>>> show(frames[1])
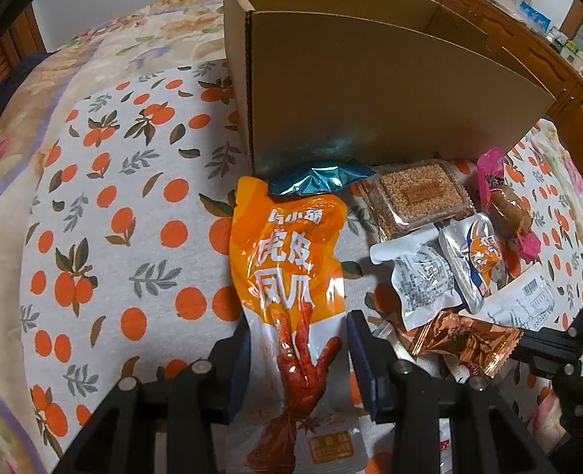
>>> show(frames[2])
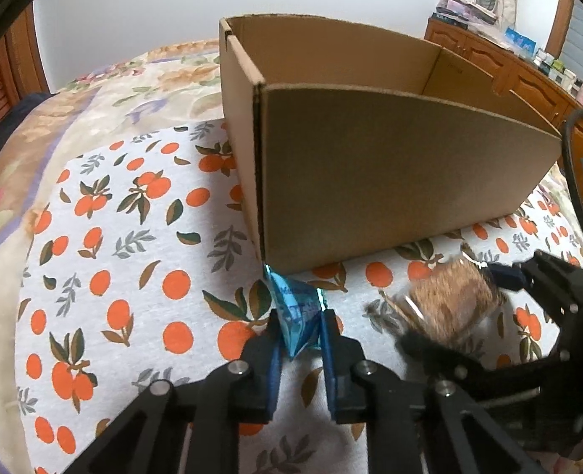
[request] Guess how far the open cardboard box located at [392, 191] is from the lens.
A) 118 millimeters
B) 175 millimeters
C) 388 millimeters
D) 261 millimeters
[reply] A
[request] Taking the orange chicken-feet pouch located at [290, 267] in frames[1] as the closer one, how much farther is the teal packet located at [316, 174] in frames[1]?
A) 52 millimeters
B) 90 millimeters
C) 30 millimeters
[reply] C
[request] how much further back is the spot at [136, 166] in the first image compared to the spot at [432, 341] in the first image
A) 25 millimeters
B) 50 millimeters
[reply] B
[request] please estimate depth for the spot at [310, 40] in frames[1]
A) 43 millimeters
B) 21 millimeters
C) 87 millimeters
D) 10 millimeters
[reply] C
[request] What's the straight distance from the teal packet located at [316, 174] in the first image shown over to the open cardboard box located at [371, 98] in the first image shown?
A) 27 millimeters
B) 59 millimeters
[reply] B
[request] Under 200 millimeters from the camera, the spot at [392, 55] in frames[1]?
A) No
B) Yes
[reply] B
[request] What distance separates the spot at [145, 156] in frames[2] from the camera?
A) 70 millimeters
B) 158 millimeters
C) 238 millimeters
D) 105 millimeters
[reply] C
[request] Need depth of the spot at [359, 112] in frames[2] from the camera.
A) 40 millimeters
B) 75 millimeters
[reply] B
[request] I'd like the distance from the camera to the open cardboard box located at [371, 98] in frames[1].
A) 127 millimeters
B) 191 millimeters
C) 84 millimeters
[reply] A
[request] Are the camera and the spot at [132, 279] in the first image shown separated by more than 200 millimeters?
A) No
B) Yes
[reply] A
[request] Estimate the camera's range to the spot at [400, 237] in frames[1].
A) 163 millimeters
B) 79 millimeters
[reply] A
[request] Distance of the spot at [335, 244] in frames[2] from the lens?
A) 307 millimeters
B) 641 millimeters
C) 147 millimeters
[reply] C
